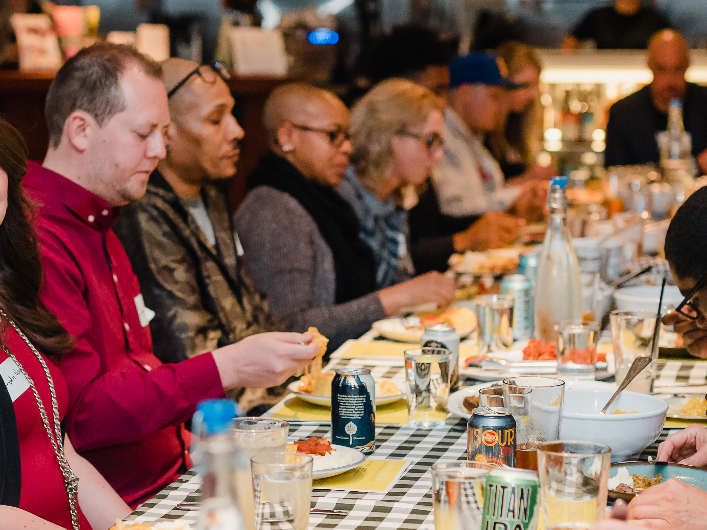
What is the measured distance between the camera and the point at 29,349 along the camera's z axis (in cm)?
223

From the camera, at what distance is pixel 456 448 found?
7.28ft

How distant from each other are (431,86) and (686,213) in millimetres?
4008

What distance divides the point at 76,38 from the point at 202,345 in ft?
13.7

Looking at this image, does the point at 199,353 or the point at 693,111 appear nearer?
the point at 199,353

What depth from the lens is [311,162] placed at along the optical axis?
4.14 metres

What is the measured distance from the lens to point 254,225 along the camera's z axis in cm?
391

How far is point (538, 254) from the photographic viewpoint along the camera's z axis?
11.0 ft

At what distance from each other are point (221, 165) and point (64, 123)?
2.38 feet

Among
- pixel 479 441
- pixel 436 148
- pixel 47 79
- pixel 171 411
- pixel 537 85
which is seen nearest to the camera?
pixel 479 441

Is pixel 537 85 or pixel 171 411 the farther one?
pixel 537 85

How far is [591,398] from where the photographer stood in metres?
2.30

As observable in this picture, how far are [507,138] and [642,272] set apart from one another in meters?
3.94

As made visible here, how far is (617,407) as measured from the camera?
2.25 m

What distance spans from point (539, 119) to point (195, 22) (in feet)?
8.23

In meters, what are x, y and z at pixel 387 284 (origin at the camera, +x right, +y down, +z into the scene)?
(0.12, 0.07, 4.60)

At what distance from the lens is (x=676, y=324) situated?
10.3 ft

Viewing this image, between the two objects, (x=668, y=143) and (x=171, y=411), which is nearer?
(x=171, y=411)

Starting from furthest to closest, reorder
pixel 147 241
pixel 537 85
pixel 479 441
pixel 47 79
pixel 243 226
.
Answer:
pixel 537 85
pixel 47 79
pixel 243 226
pixel 147 241
pixel 479 441

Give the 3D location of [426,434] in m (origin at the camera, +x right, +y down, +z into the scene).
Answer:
(0.13, 0.30, 2.33)

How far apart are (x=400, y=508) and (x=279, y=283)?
2.04 m

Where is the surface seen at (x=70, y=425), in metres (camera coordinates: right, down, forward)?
(-0.54, 0.31, 2.45)

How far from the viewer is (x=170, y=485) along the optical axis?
2022 mm
